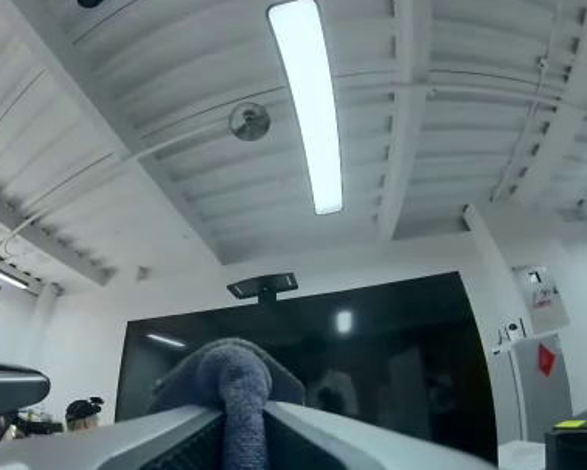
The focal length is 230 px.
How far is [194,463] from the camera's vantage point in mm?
52

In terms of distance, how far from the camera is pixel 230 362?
8.9 centimetres

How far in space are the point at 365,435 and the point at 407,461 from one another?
1.9 cm

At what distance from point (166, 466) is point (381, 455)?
0.208 ft

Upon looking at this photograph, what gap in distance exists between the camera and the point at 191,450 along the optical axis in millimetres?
52

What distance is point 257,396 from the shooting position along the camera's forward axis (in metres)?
0.083

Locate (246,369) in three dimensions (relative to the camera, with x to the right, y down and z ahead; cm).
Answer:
(-1.9, 5.8, 8.8)

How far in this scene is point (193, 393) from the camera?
0.281ft

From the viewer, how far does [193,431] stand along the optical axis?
0.185ft

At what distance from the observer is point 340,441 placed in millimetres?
56

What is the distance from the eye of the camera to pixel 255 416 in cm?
7.6

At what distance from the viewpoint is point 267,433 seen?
0.241 feet

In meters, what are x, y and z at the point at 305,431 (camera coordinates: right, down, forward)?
(0.006, 0.065, 0.062)

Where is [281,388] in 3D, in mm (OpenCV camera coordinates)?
(-4, 74, 99)

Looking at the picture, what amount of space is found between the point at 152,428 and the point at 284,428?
0.157 ft
